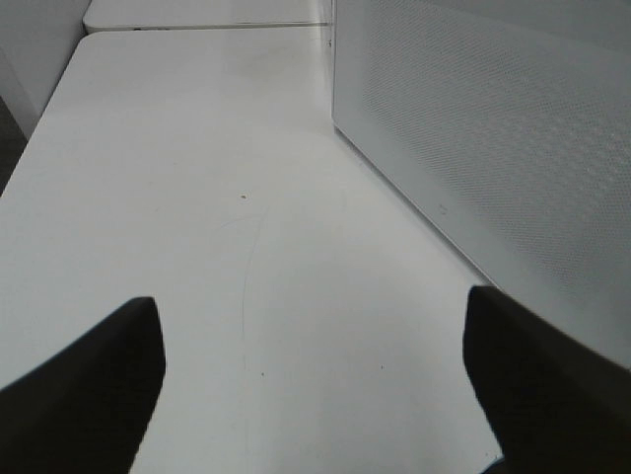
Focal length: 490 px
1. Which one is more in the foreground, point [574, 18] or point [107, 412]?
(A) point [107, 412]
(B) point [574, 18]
(A)
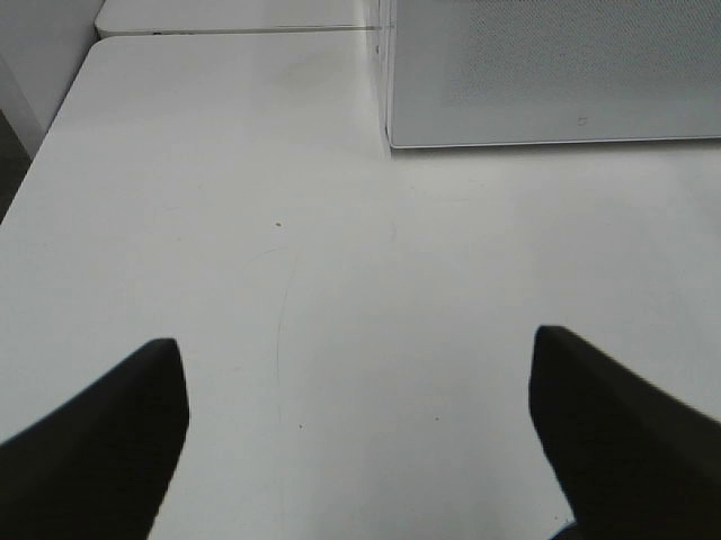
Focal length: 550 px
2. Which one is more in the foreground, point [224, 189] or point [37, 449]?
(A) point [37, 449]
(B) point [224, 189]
(A)
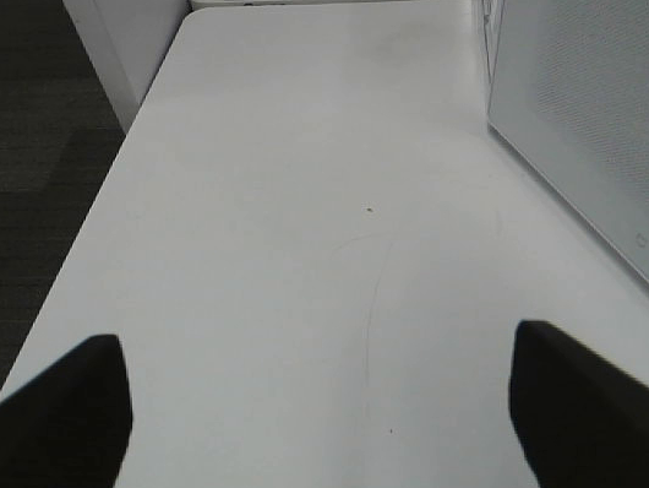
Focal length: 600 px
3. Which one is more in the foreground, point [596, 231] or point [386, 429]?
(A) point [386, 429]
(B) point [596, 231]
(A)
